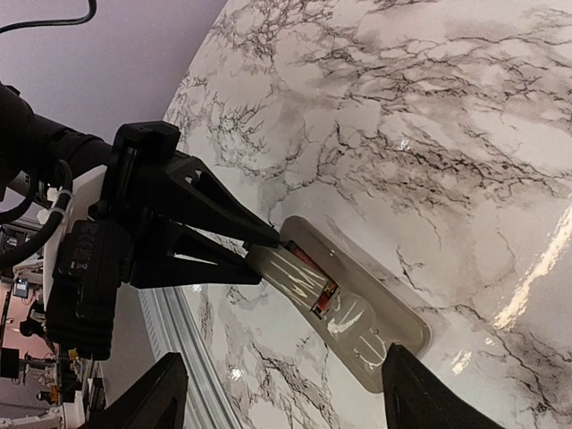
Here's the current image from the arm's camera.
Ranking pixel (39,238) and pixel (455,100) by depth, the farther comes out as pixel (455,100).
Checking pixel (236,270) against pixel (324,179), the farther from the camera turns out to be pixel (324,179).
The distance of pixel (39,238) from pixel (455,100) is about 21.9 cm.
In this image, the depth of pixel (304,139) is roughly 25.8 cm.
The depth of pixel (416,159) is 17.4 cm.
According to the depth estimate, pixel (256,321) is 24.8 cm from the camera.
